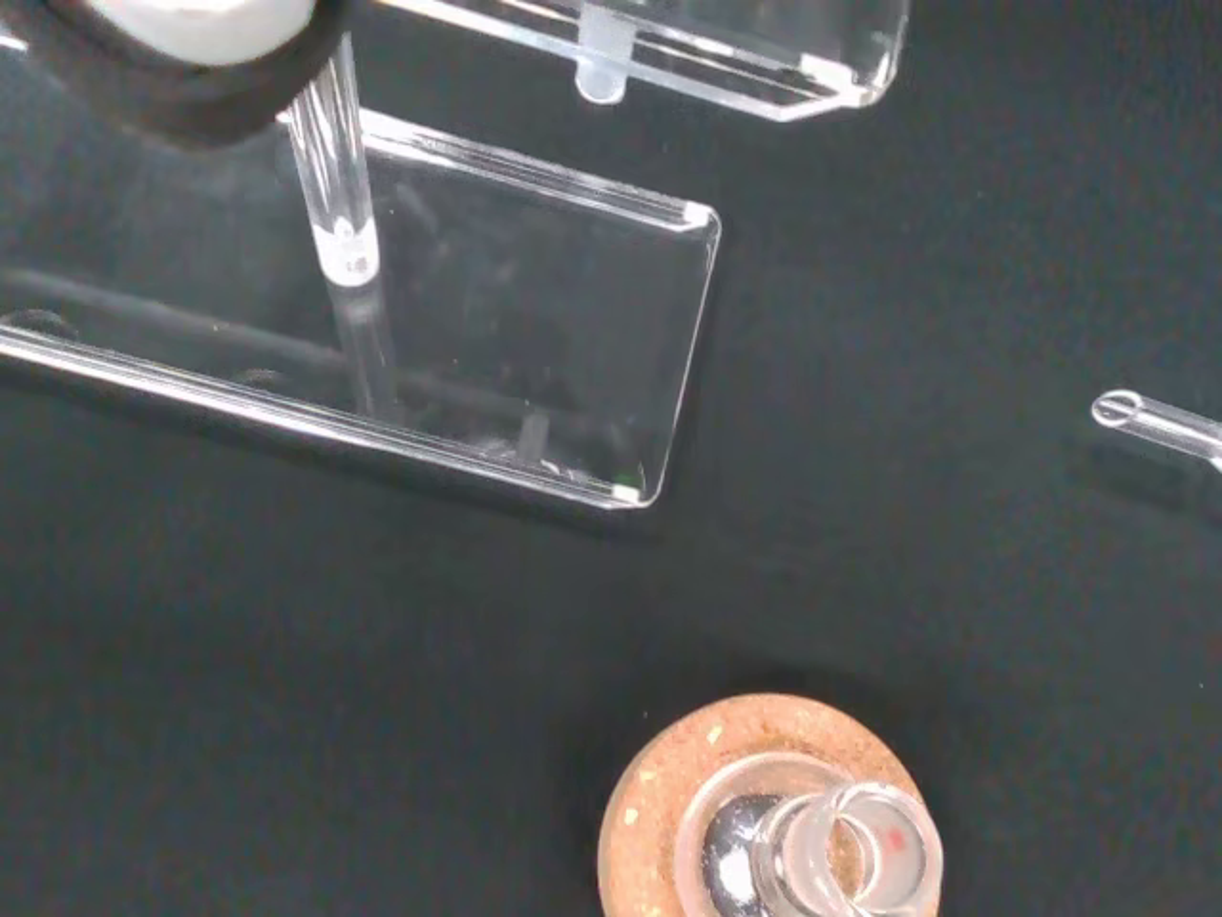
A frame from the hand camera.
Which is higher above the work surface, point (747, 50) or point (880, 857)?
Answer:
point (747, 50)
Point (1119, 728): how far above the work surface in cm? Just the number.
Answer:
0.0
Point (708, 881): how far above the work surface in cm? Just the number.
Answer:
2.5
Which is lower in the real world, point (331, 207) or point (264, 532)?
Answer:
point (264, 532)
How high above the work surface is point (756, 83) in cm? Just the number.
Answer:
17.3
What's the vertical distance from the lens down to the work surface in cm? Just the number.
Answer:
30.5
